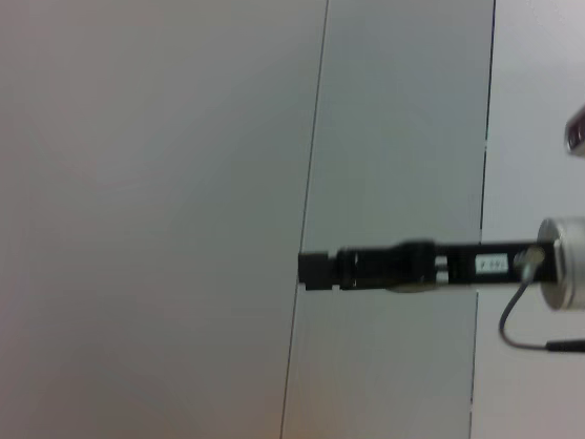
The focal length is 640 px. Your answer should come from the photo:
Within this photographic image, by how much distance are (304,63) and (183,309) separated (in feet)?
0.96

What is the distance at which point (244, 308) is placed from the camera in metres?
0.59

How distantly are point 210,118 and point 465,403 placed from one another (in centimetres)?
58.2

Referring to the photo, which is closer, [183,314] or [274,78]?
[183,314]

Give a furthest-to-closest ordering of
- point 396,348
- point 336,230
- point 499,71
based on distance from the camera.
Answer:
point 499,71 → point 396,348 → point 336,230

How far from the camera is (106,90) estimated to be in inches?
19.25

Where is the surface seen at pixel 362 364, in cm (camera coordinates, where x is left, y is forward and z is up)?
(-7.9, 72.5, -16.4)

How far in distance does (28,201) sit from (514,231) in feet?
2.30

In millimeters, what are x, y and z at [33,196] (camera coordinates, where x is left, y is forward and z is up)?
(179, 444, 16)

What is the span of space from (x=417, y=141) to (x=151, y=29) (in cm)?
42.3

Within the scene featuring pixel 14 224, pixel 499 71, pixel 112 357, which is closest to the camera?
pixel 14 224

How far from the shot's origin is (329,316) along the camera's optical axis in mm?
682

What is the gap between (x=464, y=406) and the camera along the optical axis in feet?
2.97

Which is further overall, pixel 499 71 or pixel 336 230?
pixel 499 71

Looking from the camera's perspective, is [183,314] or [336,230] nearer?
[183,314]

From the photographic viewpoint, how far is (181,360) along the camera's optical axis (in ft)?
1.75

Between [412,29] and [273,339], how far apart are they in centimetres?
46.0

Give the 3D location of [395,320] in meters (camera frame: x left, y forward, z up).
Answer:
(-0.125, 0.780, -0.123)

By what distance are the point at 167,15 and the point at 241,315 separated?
27.0cm

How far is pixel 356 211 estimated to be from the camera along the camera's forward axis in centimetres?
72.9

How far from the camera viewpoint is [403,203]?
31.75 inches

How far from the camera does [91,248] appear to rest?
47.5 cm

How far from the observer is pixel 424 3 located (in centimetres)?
86.4
